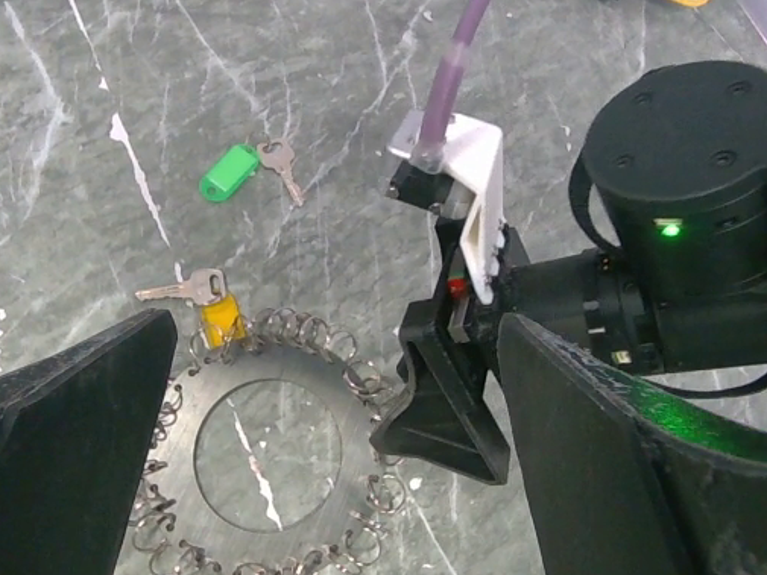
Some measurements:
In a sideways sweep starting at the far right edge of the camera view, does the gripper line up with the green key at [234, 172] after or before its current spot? after
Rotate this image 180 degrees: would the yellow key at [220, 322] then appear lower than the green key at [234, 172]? no
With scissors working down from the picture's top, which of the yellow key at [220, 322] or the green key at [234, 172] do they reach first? the green key
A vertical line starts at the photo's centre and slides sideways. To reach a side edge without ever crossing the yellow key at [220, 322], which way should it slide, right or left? right
